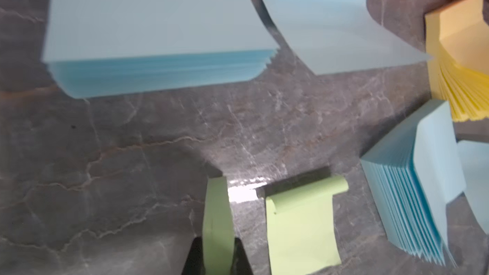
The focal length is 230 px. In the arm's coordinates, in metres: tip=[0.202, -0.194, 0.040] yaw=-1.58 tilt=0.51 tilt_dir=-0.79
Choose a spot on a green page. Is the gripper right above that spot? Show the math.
Green page: pixel (300, 213)
Spot straight below the gripper: (196, 213)
Gap right in the picture ≈ 0.066 m
Gap up in the picture ≈ -0.010 m
Picture right, in the arm's axes = (cos(yaw), sin(yaw)) = (cos(-1.58), sin(-1.58)) = (-0.009, -1.000)
Picture up, in the arm's axes = (-sin(yaw), cos(yaw)) = (1.000, -0.009)
Move = gap right * picture right + gap up * picture up = 0.066 * (-0.009, -1.000) + (-0.010) * (1.000, -0.009) = (-0.011, -0.066) m
Target = tip + move = (0.202, -0.194) + (-0.011, -0.066) = (0.191, -0.260) m
Length of the move = sqrt((-0.011)^2 + (-0.066)^2) = 0.067 m
Lined up (within 0.02 m)? 0.067 >= 0.02, so no
